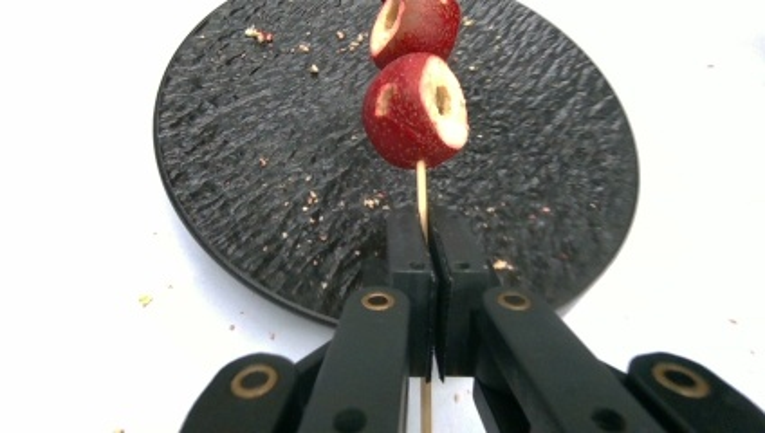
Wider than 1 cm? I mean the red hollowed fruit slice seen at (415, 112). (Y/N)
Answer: Y.
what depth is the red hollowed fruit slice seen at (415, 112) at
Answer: 8.4 cm.
